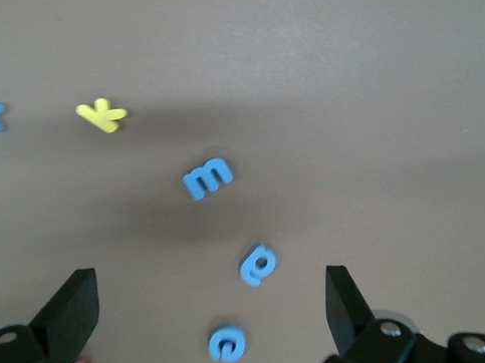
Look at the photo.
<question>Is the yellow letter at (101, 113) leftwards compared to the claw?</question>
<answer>yes</answer>
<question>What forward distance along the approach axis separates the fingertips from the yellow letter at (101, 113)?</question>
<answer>15.4 centimeters</answer>
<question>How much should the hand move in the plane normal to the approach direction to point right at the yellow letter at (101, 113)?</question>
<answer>left by 9.6 centimeters; up by 5.9 centimeters</answer>
